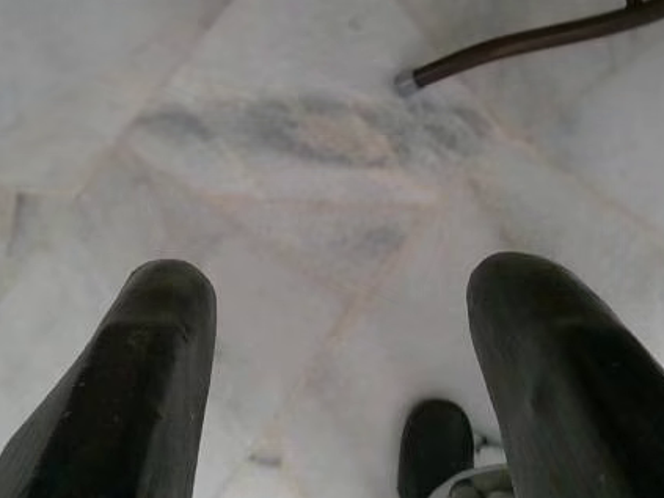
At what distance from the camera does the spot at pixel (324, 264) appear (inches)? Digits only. 25.8
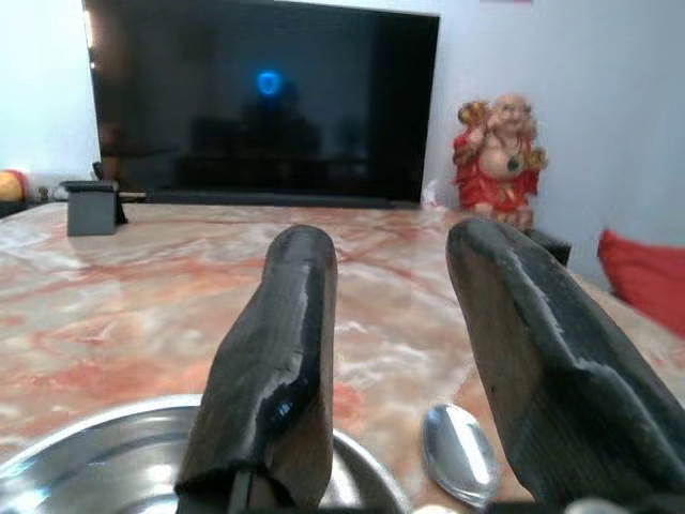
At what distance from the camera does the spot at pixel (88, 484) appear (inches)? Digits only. 6.9
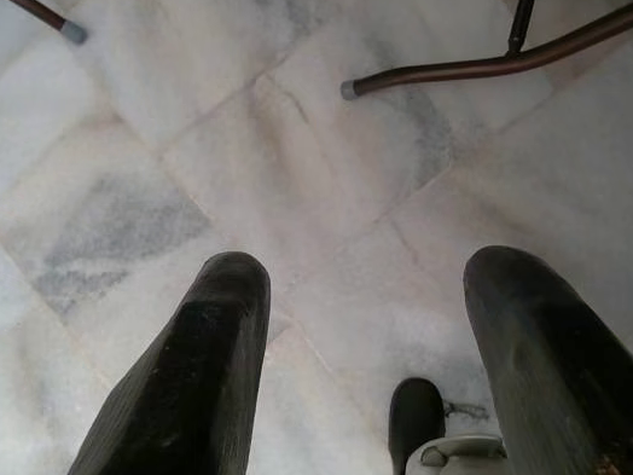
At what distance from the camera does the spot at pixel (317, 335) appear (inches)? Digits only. 25.3
